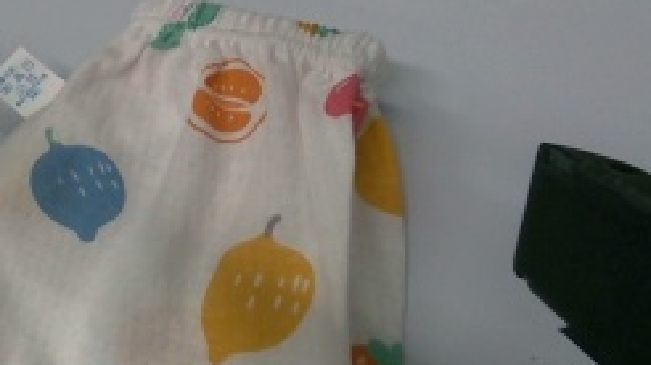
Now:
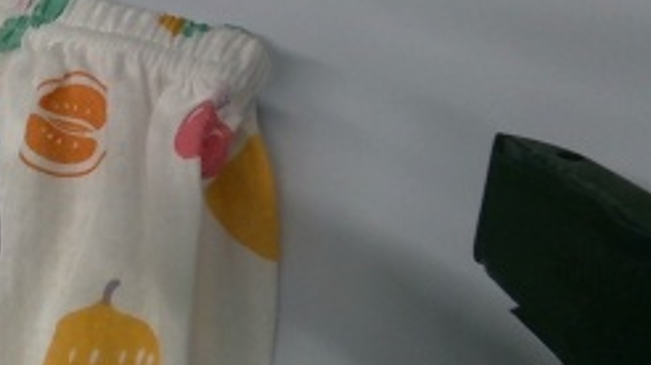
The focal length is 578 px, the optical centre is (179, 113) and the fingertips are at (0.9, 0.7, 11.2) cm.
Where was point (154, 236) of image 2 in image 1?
[308, 184]
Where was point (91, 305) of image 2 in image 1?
[254, 237]
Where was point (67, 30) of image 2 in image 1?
[220, 31]
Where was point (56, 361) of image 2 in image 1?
[222, 286]
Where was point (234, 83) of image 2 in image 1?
[367, 69]
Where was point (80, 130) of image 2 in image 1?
[235, 106]
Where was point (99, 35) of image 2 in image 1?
[249, 34]
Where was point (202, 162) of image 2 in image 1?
[350, 122]
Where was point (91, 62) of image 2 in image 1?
[245, 52]
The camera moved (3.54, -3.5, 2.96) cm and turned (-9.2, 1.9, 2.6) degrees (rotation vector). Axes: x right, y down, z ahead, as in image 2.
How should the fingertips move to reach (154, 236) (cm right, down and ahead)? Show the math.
Match in image 1: (308, 184)
Lens distortion: small
Without the rotation = (308, 184) rotated by (9.2, -1.9, -2.6) degrees = (288, 85)
Disparity in y = 85 − 236 = -151 px
Pixels from centre = 85 − 113 = -28 px
Depth = (focal length × move down − pixels from centre × move ahead) / disparity = (578 × (-3.5) − (-28) × 2.96) / (-151) = (-2023 − (-82.88)) / (-151) = -1940.12 / (-151) = 12.8 cm
Right of the camera = (x − centre x) × depth / focal length = (154 − 179) × 12.8 / 578 = -0.6 cm
Down from the camera = (y − centre y) × depth / focal length = (236 − 113) × 12.8 / 578 = 2.7 cm
Offset = (right, down, depth) − fingertips = (-0.6, 2.7, 12.8) − (0.9, 0.7, 11.2) = (-1.5, 2.0, 1.6) cm
Is that point where the fingertips would close? no
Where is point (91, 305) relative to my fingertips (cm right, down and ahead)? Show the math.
Match in image 1: (254, 237)
Lens distortion: small
Without the rotation = (254, 237) rotated by (9.2, -1.9, -2.6) degrees = (237, 139)
Disparity in y = 139 − 305 = -166 px
Pixels from centre = 139 − 113 = 26 px
Depth = (focal length × move down − pixels from centre × move ahead) / disparity = (578 × (-3.5) − 26 × 2.96) / (-166) = (-2023 − 76.96) / (-166) = -2099.96 / (-166) = 12.7 cm
Right of the camera = (x − centre x) × depth / focal length = (91 − 179) × 12.7 / 578 = -1.9 cm
Down from the camera = (y − centre y) × depth / focal length = (305 − 113) × 12.7 / 578 = 4.2 cm
Offset = (right, down, depth) − fingertips = (-1.9, 4.2, 12.7) − (0.9, 0.7, 11.2) = (-2.8, 3.5, 1.5) cm
Is that point where the fingertips would close? no
